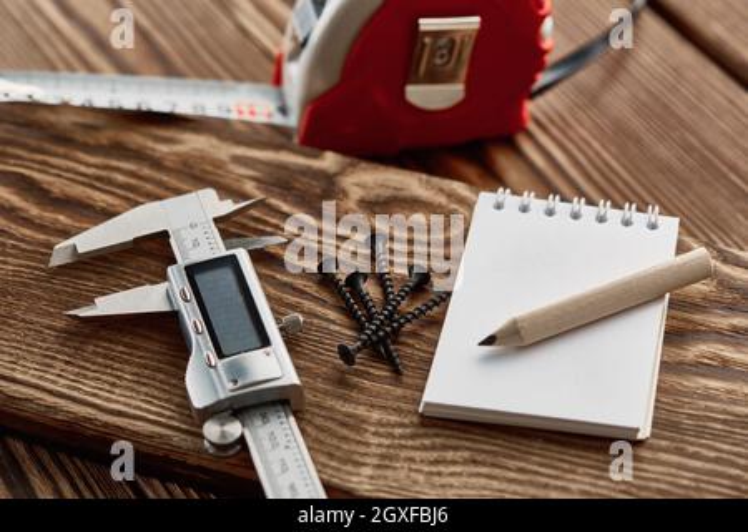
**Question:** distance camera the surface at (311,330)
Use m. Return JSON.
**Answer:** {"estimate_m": 0.647}

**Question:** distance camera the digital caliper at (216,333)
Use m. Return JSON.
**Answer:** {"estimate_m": 0.618}

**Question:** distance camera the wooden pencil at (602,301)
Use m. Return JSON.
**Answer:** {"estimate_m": 0.635}

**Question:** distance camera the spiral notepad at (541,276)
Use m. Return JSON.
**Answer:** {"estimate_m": 0.653}

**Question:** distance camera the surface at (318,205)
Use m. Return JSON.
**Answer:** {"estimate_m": 0.692}

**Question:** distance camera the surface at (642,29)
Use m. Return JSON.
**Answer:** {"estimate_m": 0.796}

